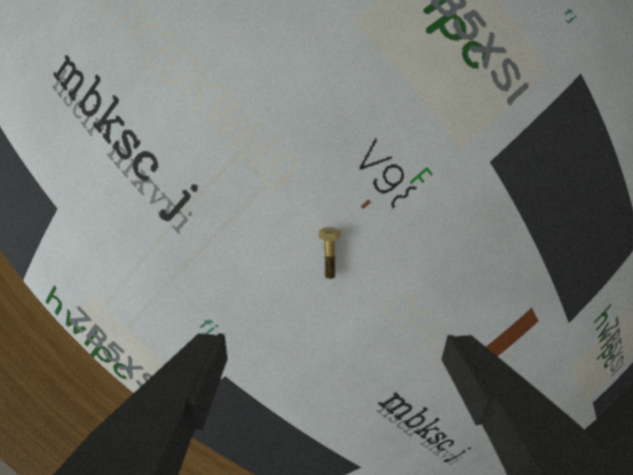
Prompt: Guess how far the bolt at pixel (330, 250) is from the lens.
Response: 164 mm

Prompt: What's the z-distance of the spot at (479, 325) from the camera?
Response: 190 mm

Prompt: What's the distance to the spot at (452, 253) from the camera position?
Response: 174 mm

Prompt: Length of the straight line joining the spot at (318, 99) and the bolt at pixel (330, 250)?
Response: 76 mm

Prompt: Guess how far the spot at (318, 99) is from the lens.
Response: 149 mm

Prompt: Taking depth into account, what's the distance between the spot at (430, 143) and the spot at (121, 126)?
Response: 166 mm

